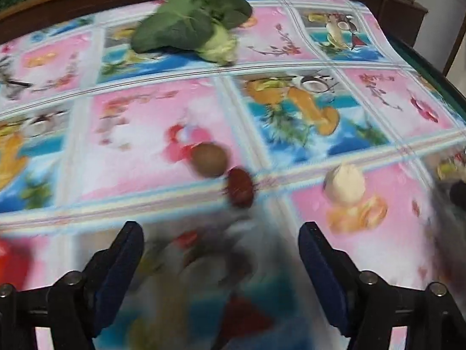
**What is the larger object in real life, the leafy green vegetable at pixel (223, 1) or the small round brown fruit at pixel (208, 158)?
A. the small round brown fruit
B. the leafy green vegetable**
B

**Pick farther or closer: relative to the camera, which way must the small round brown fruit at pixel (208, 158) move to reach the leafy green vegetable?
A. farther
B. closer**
A

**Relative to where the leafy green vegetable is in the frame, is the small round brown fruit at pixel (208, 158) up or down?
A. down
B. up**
A

